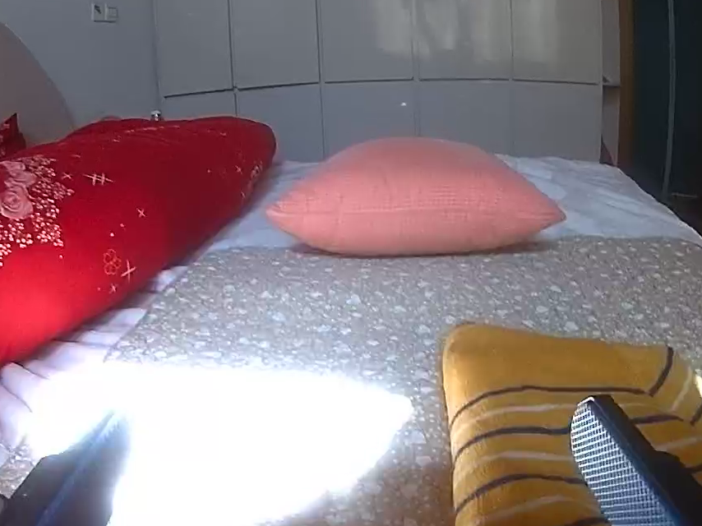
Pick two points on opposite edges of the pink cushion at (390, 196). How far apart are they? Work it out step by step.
Actual size ≈ 37.1 cm
Endpoints: (282, 196), (546, 196)
Apparent size = 546 - 282 = 264 px
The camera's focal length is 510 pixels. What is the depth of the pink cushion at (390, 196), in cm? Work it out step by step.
Depth = focal length × actual size / apparent size = 510 × 37.1 / 264 = 71.7 cm
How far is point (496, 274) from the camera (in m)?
0.67
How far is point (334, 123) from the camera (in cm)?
224.4
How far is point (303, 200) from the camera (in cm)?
70.8
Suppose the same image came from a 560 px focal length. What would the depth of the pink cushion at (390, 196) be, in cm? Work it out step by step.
Depth = focal length × actual size / apparent size = 560 × 37.1 / 264 = 78.7 cm
